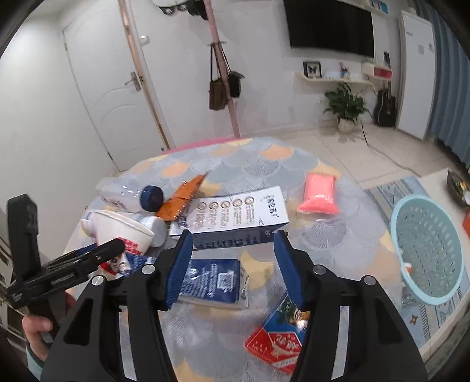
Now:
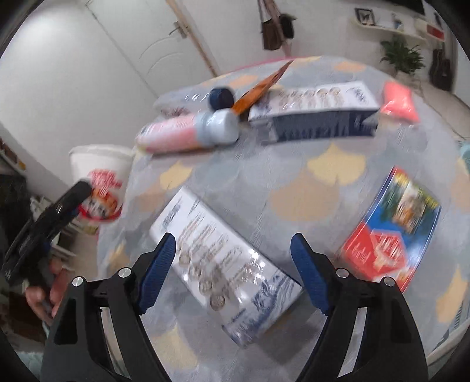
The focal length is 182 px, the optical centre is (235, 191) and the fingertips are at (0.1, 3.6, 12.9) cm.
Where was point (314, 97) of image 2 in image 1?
[228, 210]
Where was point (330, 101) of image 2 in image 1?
[242, 215]
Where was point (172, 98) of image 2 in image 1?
[112, 184]
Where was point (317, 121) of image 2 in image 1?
[229, 235]
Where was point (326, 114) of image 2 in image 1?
[236, 231]
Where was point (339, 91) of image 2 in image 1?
[253, 201]
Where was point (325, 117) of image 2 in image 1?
[235, 232]
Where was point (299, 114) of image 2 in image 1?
[211, 231]
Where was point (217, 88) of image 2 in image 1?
[149, 186]
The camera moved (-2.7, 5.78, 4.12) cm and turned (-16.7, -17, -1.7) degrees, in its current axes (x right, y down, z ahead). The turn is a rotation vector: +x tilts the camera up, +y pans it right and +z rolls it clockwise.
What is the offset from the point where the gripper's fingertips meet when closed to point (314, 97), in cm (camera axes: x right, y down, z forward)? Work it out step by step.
Same point in image 1: (228, 210)
Lens distortion: too large to triangulate
Depth by eye: about 15.1 cm
Right of the camera: about 7.9 cm
Down from the camera: about -9.3 cm
Offset = (right, down, depth) - fingertips = (7.9, -9.3, 15.1) - (0.1, 3.6, 12.9) = (7.8, -12.9, 2.2) cm
Is that point where the fingertips would close? no
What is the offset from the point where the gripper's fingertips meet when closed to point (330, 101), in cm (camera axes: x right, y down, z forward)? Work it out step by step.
Same point in image 1: (242, 215)
Lens distortion: too large to triangulate
Depth by eye: about 14.0 cm
Right of the camera: about 9.1 cm
Down from the camera: about -8.5 cm
Offset = (right, down, depth) - fingertips = (9.1, -8.5, 14.0) - (0.1, 3.6, 12.9) = (9.0, -12.1, 1.1) cm
Is that point where the fingertips would close? no
